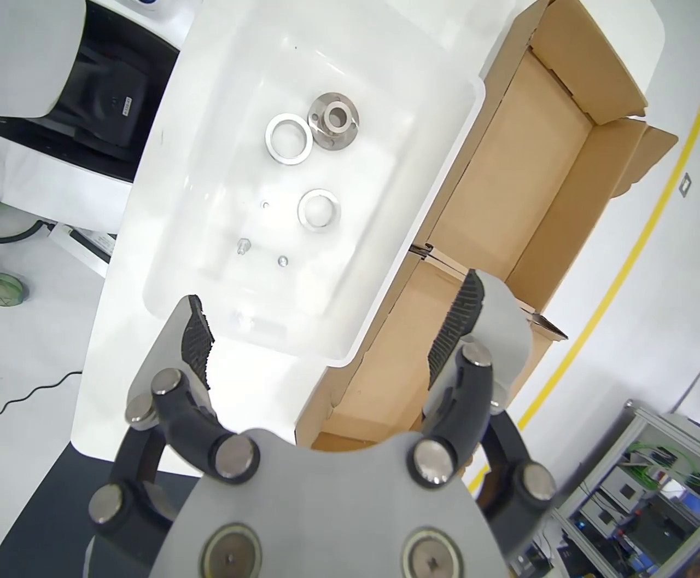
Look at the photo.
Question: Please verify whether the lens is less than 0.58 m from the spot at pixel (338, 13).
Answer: yes

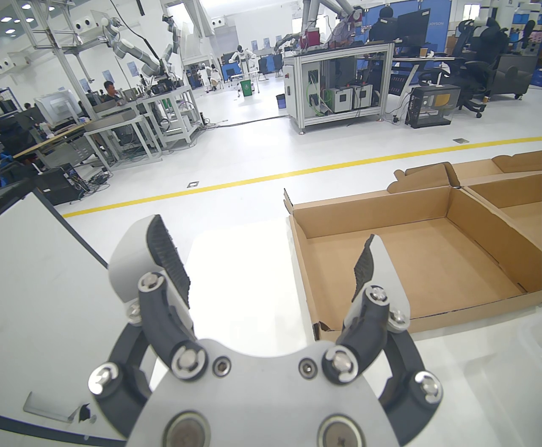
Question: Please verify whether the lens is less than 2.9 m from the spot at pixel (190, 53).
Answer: no

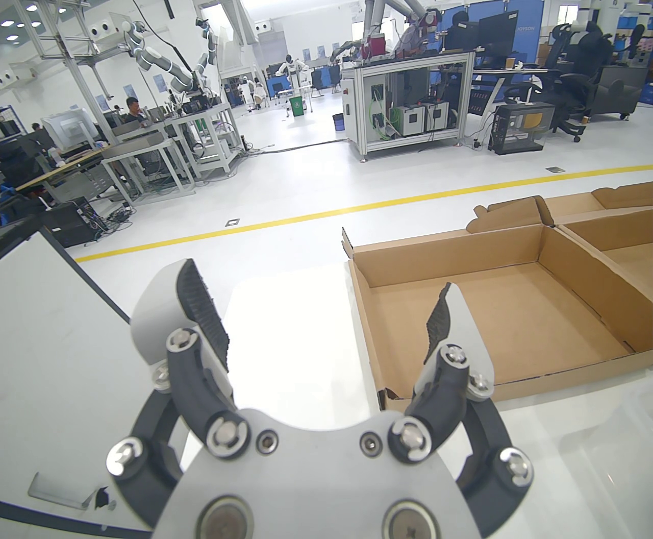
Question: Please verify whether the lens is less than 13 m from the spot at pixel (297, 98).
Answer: yes

